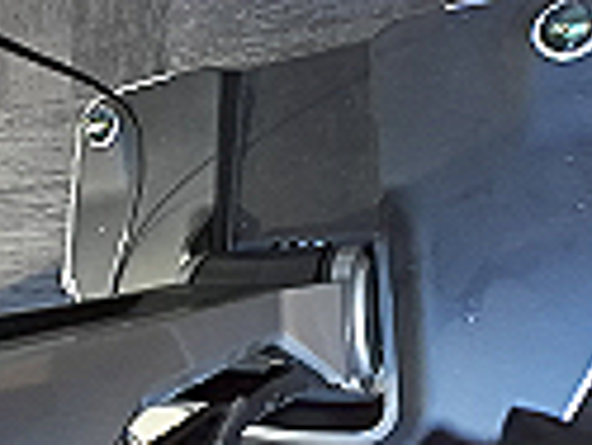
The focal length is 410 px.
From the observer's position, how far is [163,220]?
50.9 cm

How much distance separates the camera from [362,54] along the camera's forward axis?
49.7 centimetres

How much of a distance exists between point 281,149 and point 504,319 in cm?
30.3

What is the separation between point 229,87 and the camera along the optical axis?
52.8 cm

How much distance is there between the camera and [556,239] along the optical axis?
351 millimetres

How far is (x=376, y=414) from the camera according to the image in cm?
38.5

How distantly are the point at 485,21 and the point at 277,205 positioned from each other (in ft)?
0.94

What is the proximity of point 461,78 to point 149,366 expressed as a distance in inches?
15.23

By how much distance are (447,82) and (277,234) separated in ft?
0.79

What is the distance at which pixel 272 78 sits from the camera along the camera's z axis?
21.23 inches

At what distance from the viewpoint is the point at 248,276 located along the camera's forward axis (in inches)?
14.09

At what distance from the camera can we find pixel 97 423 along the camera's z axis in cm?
12.8

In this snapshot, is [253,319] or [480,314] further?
[480,314]

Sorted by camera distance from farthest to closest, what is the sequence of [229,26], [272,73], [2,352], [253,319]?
1. [229,26]
2. [272,73]
3. [253,319]
4. [2,352]

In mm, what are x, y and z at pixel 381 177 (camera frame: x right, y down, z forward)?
(86, -45, 417)

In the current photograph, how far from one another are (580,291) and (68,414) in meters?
0.37

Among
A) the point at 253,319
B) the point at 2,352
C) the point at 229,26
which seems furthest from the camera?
the point at 229,26

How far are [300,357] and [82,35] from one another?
75.1 centimetres

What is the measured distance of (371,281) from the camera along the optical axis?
0.35 m

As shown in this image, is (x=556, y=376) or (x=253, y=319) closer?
(x=253, y=319)

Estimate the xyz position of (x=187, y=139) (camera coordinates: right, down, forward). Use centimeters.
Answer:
(-13.5, -10.3, 51.7)

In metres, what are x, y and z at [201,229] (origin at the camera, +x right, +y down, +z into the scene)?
(-0.110, 0.008, 0.483)
